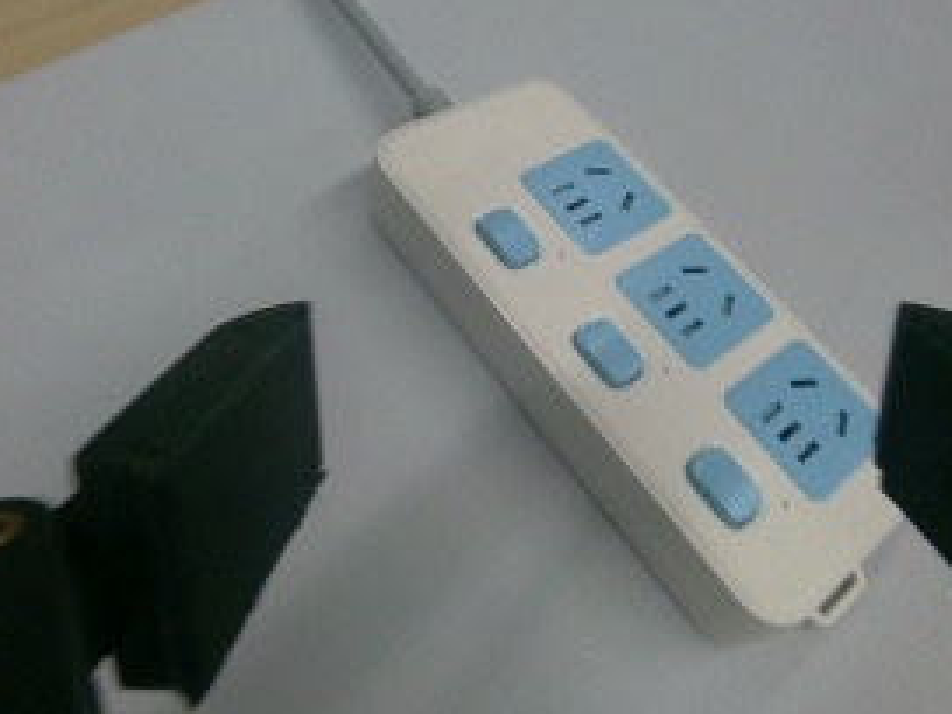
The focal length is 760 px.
Input: I'm curious how wide the power strip is. Use a full sentence.
Output: Edge to edge, the power strip spans 7.2 cm.
Input: Find the distance between the power strip and the camera. Use a full sentence.
Output: Measured from the camera, the power strip is 19.6 cm away.
Input: Figure out the length of the power strip. Use a full sentence.
Output: The object referred to as the power strip is roughly 17.5 cm long.
